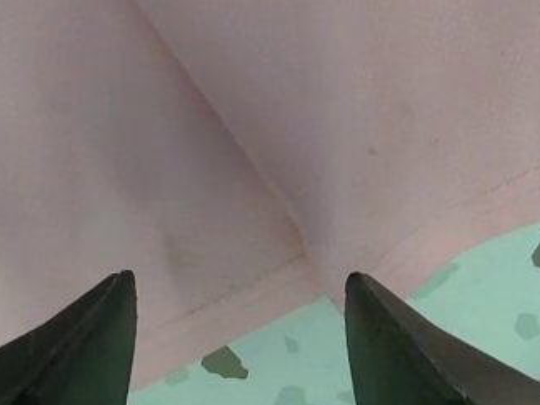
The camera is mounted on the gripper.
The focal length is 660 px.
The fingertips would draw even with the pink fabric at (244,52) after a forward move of 0.041 metres.
